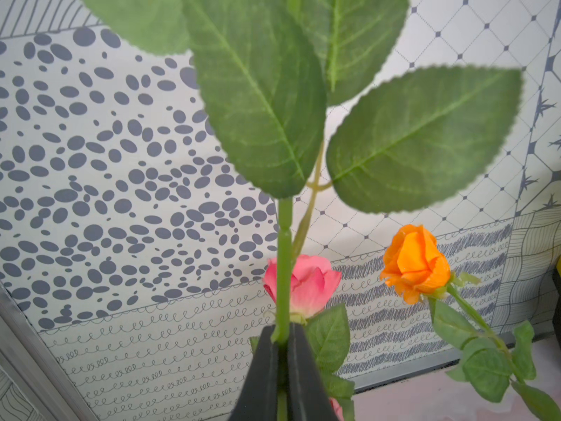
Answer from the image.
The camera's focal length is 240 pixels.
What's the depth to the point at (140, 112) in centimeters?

27.5 cm

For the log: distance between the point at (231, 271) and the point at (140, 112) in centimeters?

23.3 cm

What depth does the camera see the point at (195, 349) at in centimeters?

41.0 cm

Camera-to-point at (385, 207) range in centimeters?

6.5 cm

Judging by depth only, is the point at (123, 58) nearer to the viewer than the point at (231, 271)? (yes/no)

yes

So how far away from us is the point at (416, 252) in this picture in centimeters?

21.7 cm

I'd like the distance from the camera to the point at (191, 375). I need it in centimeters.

42.9 cm

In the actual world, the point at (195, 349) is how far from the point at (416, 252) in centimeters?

38.1 cm

